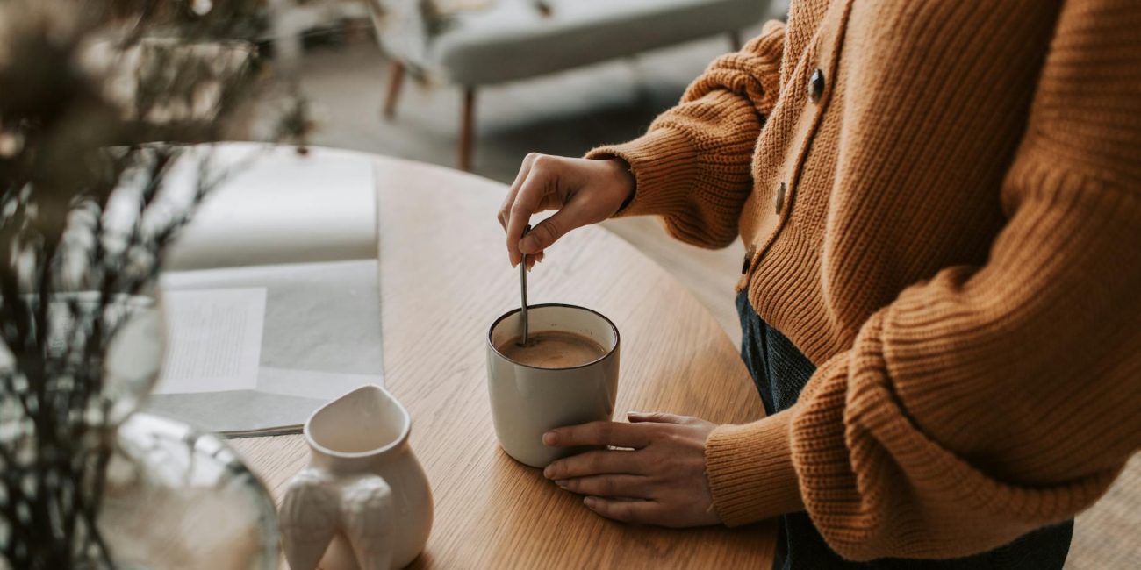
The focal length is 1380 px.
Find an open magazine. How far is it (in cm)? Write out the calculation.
Position in the image: (266, 345)
Endpoints: (161, 374), (377, 312)
Apparent span = √((377 − 161)² + (374 − 312)²) = 225 px
Physical span ≈ 18.1 cm
Distance from the camera = focal length × physical span / apparent span = 1380 × 18.1 / 225 = 111.0 cm
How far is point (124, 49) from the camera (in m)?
0.635
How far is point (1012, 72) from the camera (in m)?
0.851
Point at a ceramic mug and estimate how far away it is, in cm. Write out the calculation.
Position in the image: (548, 386)
Endpoints: (512, 456), (588, 309)
Apparent span = √((588 − 512)² + (456 − 309)²) = 165 px
Physical span ≈ 11.5 cm
Distance from the camera = focal length × physical span / apparent span = 1380 × 11.5 / 165 = 96.2 cm
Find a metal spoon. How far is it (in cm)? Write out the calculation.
Position in the image: (524, 295)
Endpoints: (523, 345), (527, 224)
Apparent span = √((527 − 523)² + (345 − 224)²) = 121 px
Physical span ≈ 8.6 cm
Distance from the camera = focal length × physical span / apparent span = 1380 × 8.6 / 121 = 98.1 cm
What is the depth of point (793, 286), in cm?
104.2
